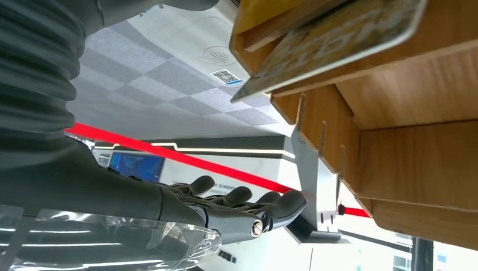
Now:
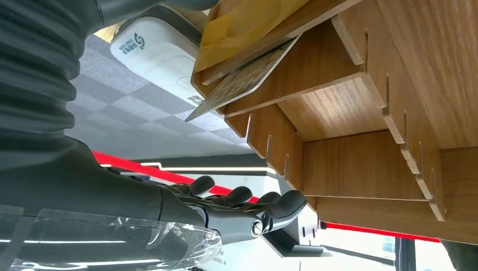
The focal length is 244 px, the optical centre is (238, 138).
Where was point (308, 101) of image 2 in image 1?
[381, 79]
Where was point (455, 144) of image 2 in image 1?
out of view
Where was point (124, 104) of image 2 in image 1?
[140, 84]
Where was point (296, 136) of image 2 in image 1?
[352, 122]
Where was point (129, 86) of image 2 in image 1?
[144, 66]
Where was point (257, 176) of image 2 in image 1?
[272, 159]
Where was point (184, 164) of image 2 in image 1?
[199, 144]
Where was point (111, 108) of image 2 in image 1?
[128, 87]
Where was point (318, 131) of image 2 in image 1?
[384, 118]
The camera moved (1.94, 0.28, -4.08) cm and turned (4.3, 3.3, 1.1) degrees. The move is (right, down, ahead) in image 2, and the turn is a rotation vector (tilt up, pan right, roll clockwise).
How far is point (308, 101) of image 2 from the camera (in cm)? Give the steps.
Match in image 1: (381, 79)
Lens distortion: small
With the camera's turn undone = (381, 79) rotated by (-4.3, -3.3, -1.1) degrees = (360, 97)
Shift in x = 360 - 308 = 52 px
Pixels from centre = 360 - 238 = 122 px
Depth = (focal length * move right - pixels from centre * move ahead) / shift = (244 * 1.94 - 122 * (-4.08)) / 52 = (473.36 - (-497.76)) / 52 = 971.12 / 52 = 18.7 cm
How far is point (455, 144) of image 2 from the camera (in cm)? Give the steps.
Match in image 1: out of view, so can't triangulate
Depth ~ 15.9 cm
